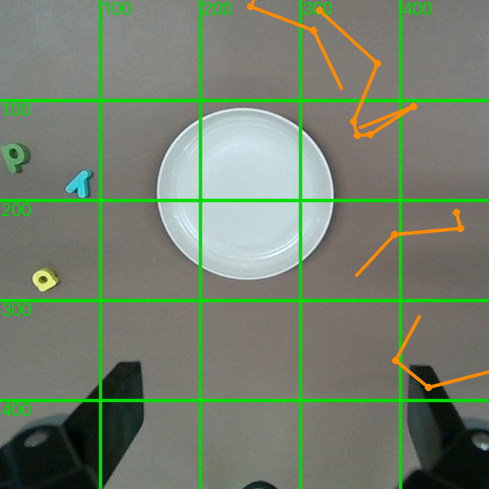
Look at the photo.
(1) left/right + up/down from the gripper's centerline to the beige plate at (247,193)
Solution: About 5.8 cm left and 3.6 cm up.
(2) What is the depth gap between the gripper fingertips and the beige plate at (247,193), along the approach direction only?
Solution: Approximately 37.4 cm.
